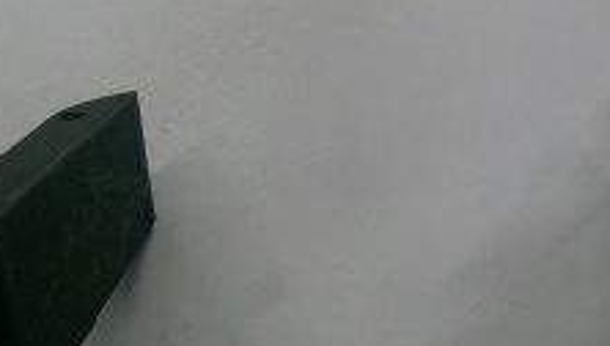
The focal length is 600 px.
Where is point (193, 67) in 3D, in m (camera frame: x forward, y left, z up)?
(0.117, 0.021, 0.021)

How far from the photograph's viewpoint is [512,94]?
111 millimetres

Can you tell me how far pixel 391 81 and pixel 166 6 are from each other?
0.161ft

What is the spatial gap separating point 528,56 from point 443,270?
0.048 m

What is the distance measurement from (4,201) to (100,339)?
1.43 inches

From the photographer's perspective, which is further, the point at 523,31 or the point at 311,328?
the point at 523,31

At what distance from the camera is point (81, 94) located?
0.354 feet

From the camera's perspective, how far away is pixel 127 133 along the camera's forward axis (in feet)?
0.294

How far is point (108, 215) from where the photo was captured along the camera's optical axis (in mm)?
85

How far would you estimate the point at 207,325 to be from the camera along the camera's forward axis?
9.6 centimetres

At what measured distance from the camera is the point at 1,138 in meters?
0.105

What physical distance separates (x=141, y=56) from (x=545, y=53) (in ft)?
0.262

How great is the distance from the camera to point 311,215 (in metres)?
0.103

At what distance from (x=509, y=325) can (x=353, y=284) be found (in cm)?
2.6

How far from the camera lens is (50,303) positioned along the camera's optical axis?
7.3 centimetres

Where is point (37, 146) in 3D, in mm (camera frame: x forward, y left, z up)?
(79, 34, 3)

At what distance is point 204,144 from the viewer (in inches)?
4.33

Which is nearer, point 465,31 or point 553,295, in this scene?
point 553,295

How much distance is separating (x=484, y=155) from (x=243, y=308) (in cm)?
5.0

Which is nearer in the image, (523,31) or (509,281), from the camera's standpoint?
(509,281)

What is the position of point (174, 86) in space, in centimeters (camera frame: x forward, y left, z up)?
(11.6, 2.4, 1.7)
